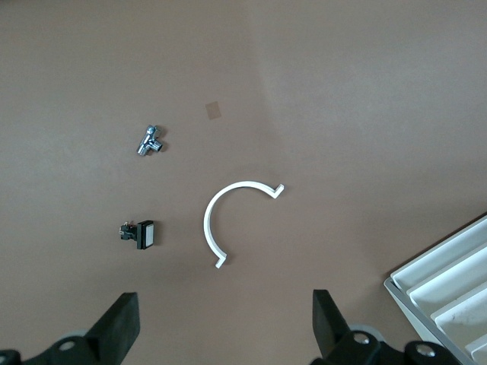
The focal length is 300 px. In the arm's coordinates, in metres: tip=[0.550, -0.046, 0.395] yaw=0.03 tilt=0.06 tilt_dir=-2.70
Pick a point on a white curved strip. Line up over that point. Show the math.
White curved strip: pixel (261, 186)
Spot straight below the gripper: (251, 195)
Gap right in the image ≈ 0.019 m
Gap up in the image ≈ 0.017 m
Image right, in the arm's axes = (cos(yaw), sin(yaw)) = (cos(0.03), sin(0.03)) = (1.000, 0.030)
Image up, in the arm's axes = (-sin(yaw), cos(yaw)) = (-0.030, 1.000)
Move = gap right * image right + gap up * image up = 0.019 * (1.000, 0.030) + 0.017 * (-0.030, 1.000) = (0.018, 0.018) m
Target = tip + move = (0.550, -0.046) + (0.018, 0.018) = (0.568, -0.028) m
Length of the move = sqrt(0.018^2 + 0.018^2) = 0.025 m
Lined up before the move (within 0.02 m)? 0.025 >= 0.02, so no
